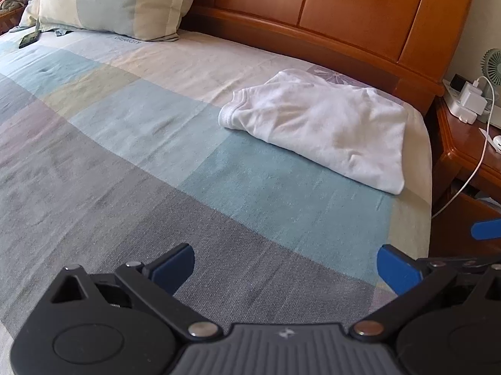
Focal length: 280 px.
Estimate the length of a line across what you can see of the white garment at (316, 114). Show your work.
Physical size ~ 25.9 cm
Endpoints: (249, 87), (402, 149)
Size in the image = sqrt((402 - 249)**2 + (149 - 87)**2) = 165 px
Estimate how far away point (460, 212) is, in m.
0.49
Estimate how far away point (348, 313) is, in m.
0.23
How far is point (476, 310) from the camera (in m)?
0.06
